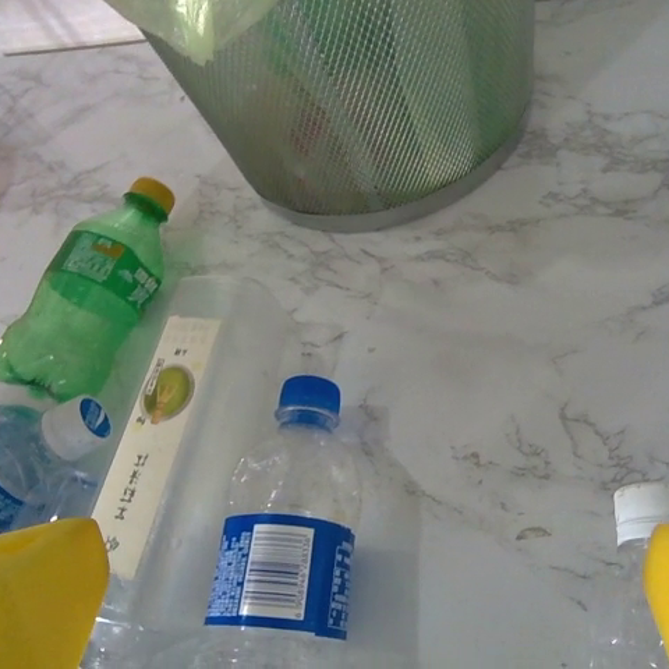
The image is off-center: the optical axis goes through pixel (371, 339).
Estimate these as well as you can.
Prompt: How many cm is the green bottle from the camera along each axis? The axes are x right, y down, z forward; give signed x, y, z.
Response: (-16.3, -3.6, 32.9)

